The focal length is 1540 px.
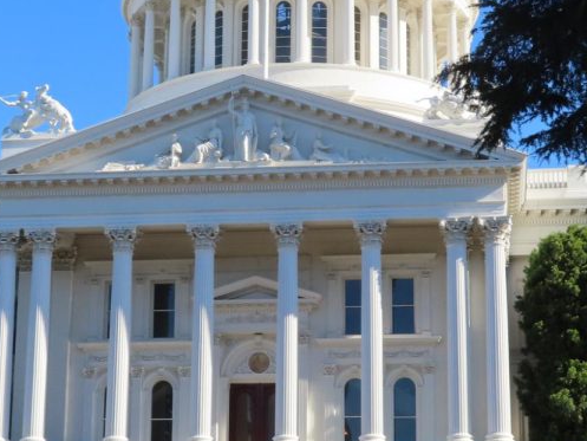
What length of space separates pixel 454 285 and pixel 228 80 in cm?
976

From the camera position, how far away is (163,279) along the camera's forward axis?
176 ft

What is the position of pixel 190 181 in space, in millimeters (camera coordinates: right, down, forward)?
(-3326, -1261, 49971)

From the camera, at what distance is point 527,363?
4966 cm

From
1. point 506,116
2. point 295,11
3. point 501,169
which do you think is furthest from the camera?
point 295,11

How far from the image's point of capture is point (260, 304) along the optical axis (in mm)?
51825

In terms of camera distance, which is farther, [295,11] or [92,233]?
[295,11]

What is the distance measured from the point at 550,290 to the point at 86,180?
1529cm

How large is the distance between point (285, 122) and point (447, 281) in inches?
291

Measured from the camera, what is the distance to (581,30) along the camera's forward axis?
12767 mm

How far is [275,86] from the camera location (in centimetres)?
4976

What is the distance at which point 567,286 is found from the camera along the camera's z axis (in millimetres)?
48216

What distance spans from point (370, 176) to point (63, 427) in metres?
13.2

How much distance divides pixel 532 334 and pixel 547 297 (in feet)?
4.11

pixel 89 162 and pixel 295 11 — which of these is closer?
pixel 89 162

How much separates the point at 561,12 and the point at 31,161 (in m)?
39.3

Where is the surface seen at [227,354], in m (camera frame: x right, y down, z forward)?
(-2.24, 4.53, 52.37)

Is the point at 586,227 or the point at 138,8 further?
the point at 138,8

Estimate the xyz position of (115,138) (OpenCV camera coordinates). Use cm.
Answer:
(-584, -267, 5057)

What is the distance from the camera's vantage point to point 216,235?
49.9 meters

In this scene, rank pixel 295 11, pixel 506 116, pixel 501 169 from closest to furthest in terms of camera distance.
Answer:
pixel 506 116
pixel 501 169
pixel 295 11

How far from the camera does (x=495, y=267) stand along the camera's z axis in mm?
48850

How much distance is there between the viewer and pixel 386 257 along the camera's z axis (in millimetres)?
52910
